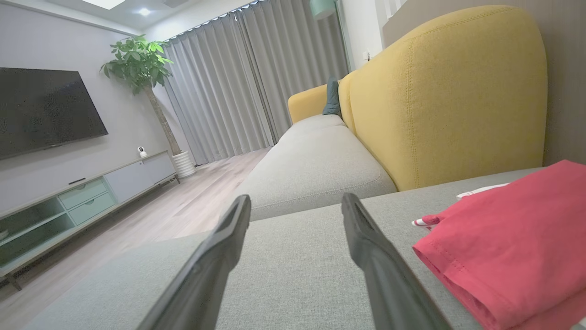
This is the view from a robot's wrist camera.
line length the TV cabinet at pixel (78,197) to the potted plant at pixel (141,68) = 6 feet
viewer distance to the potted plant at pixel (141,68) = 10 feet
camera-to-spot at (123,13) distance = 10 feet
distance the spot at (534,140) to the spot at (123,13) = 14 feet
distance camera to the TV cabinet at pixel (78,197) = 6 feet
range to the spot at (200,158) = 14 feet
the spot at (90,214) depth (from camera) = 6 feet
